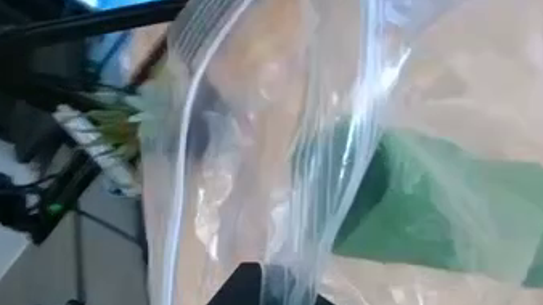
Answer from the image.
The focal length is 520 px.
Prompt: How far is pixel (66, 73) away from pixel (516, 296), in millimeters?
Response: Approximately 548mm

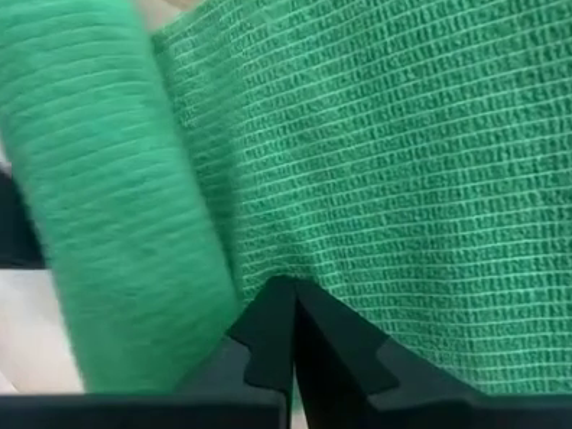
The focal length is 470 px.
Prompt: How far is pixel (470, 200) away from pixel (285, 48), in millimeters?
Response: Approximately 46mm

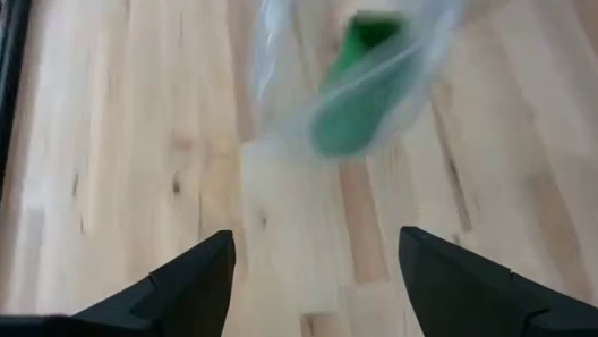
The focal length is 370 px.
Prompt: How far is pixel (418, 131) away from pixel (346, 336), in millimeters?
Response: Approximately 217mm

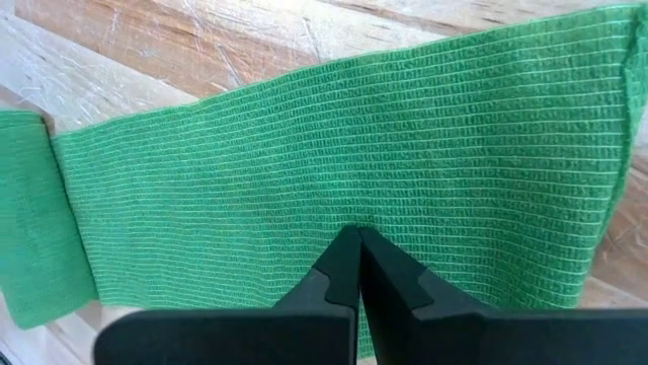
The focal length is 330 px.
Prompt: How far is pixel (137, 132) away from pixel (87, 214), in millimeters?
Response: Approximately 65mm

